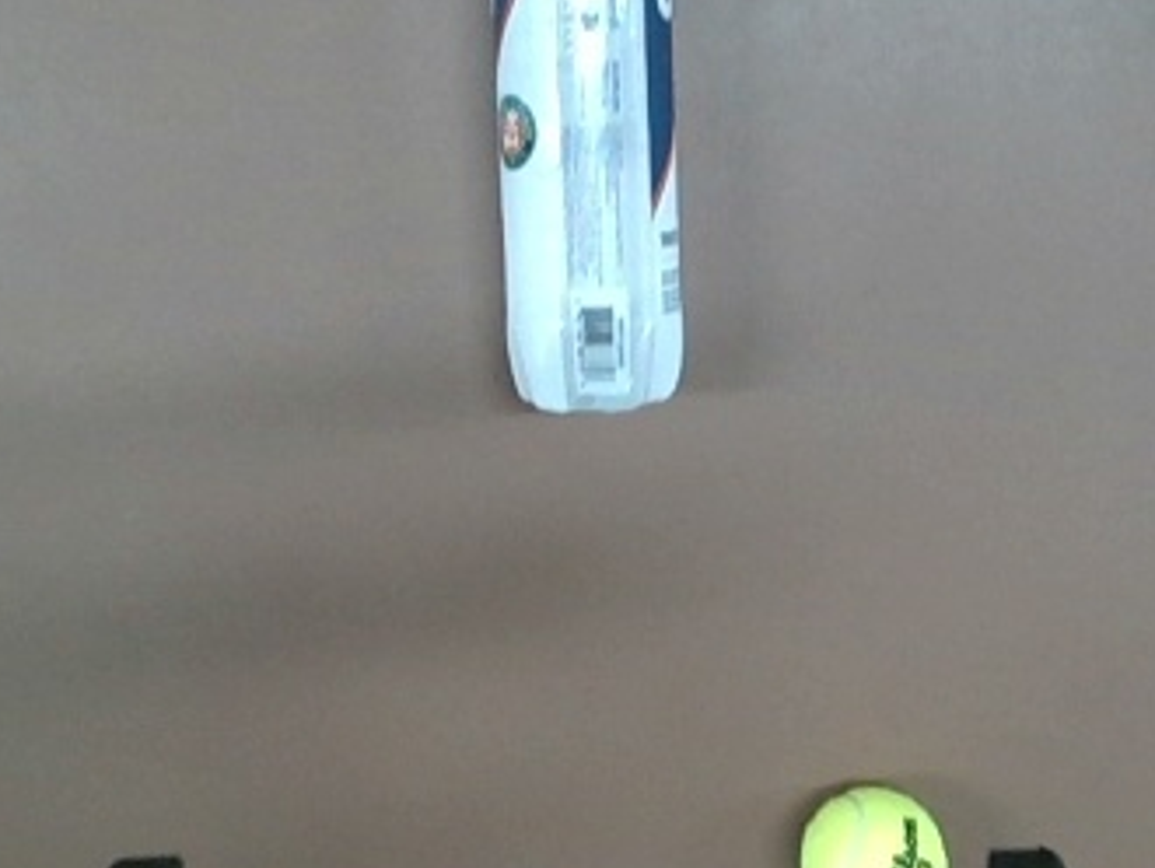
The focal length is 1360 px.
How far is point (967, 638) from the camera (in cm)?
64.4
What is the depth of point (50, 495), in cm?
63.9
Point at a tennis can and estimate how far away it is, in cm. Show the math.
Position in the image: (586, 148)
Endpoints: (500, 150), (675, 144)
Size in the image = √((675 − 500)² + (150 − 144)²) = 175 px
Actual size ≈ 7.1 cm
Distance from the camera = focal length × actual size / size in the image = 1360 × 7.1 / 175 = 55.2 cm
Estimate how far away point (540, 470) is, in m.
0.634
